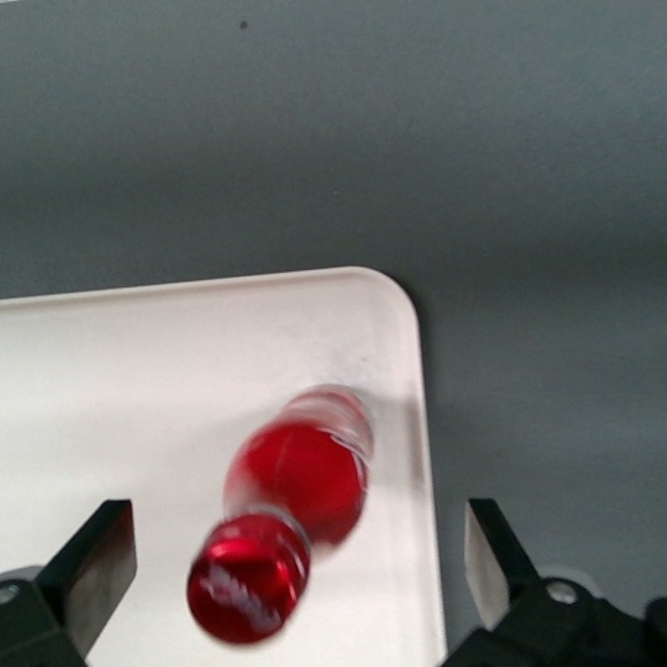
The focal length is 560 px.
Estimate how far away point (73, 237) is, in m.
0.32
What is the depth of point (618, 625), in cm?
9.4
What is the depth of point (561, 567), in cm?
29.8
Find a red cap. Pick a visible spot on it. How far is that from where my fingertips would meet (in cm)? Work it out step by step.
Where the fingertips would meet: pixel (293, 510), depth ≈ 15.5 cm
Red cap: pixel (250, 572), depth ≈ 13.7 cm
Forward = object depth − fingertip depth = 13.7 − 15.5 = -1.8 cm
Right of the fingertips ≈ -0.9 cm
Down from the fingertips ≈ 0.9 cm
Distance = √(forward² + right² + down²) = √((-1.8)² + (-0.9)² + 0.9²) = 2.2 cm
